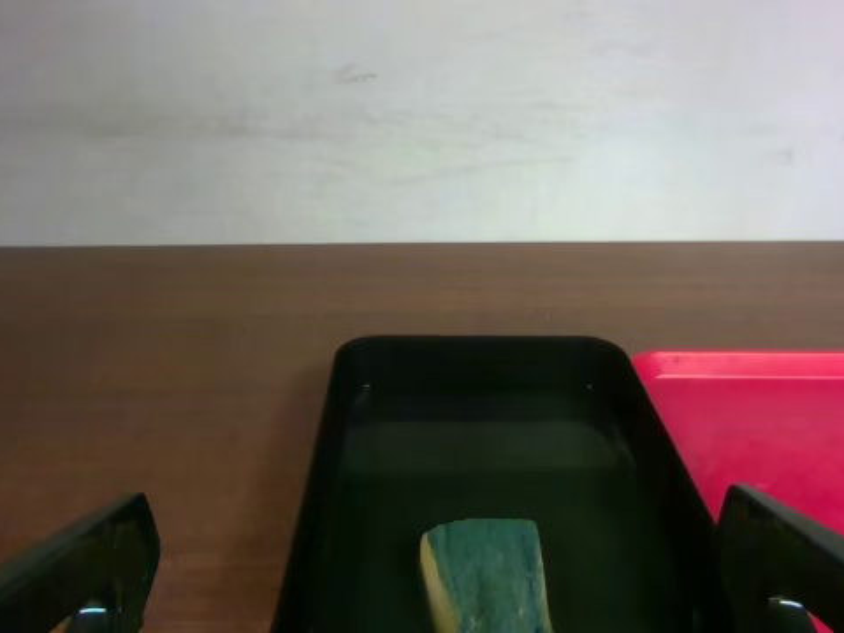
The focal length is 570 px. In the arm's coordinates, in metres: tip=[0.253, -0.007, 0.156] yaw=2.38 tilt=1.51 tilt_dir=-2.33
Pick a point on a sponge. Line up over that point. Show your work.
Sponge: pixel (482, 572)
Spot straight below the gripper: below the picture
Gap right in the picture ~ 0.020 m
Gap up in the picture ~ 0.091 m
Picture right, in the arm's axes = (cos(yaw), sin(yaw)) = (cos(2.38), sin(2.38)) = (-0.724, 0.690)
Picture up, in the arm's axes = (-sin(yaw), cos(yaw)) = (-0.690, -0.724)
Move = gap right * picture right + gap up * picture up = 0.020 * (-0.724, 0.690) + 0.091 * (-0.690, -0.724) = (-0.077, -0.052) m
Target = tip + move = (0.253, -0.007) + (-0.077, -0.052) = (0.176, -0.059) m
Distance to move = sqrt((-0.077)**2 + (-0.052)**2) = 0.093 m
Lined up before the move (within 0.02 m)? 0.093 >= 0.02, so no
